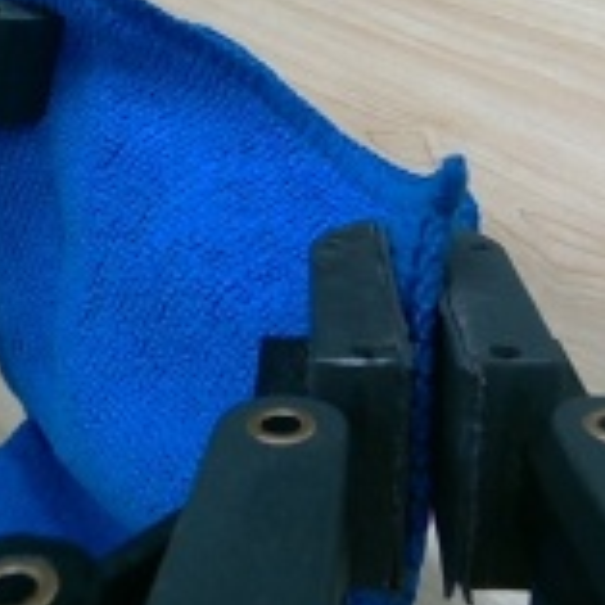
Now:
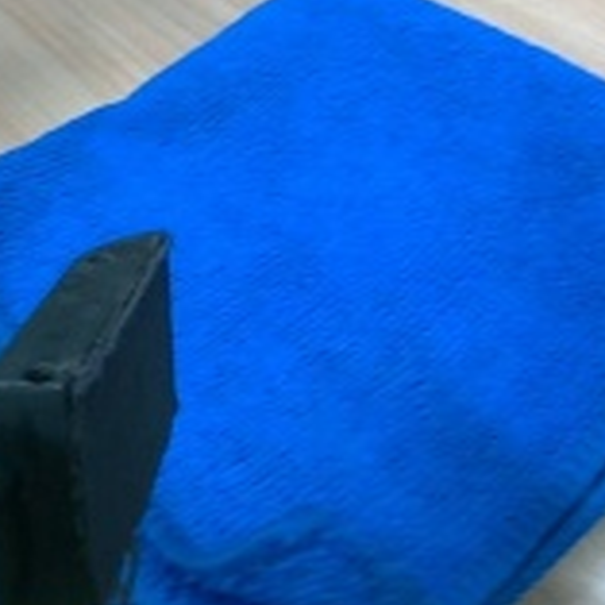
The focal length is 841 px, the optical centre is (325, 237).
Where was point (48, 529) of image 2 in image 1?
on the gripper
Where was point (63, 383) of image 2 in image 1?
on the gripper
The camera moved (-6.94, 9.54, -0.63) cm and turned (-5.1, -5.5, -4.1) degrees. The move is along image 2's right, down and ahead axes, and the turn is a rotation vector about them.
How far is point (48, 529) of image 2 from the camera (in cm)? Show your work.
In image 1: it moves with the camera, so can't triangulate
Depth by eye ≈ 7.0 cm
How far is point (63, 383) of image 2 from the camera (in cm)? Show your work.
In image 1: it moves with the camera, so can't triangulate
Depth by eye ≈ 6.8 cm
